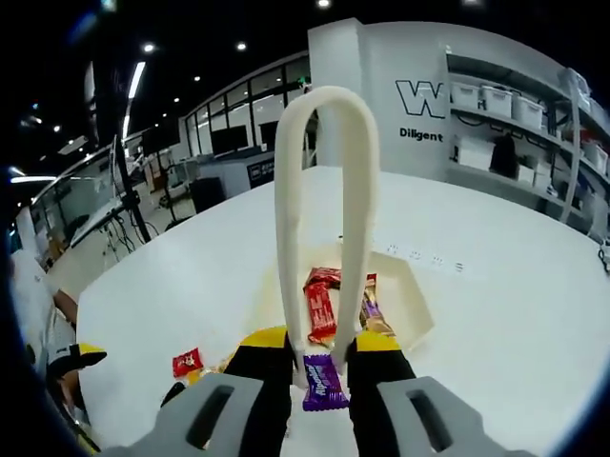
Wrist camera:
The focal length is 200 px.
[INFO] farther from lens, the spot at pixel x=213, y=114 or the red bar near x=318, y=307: The spot at pixel x=213, y=114
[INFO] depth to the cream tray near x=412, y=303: 21.7 centimetres
